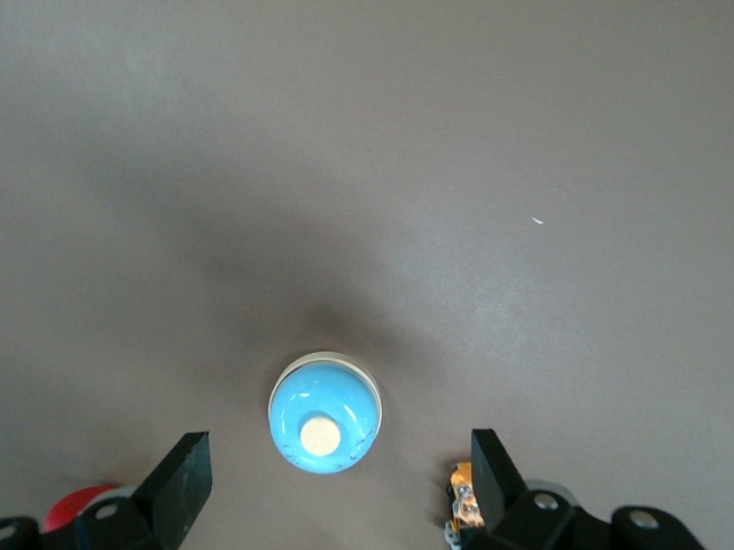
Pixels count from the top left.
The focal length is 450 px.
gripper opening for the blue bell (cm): 6.1
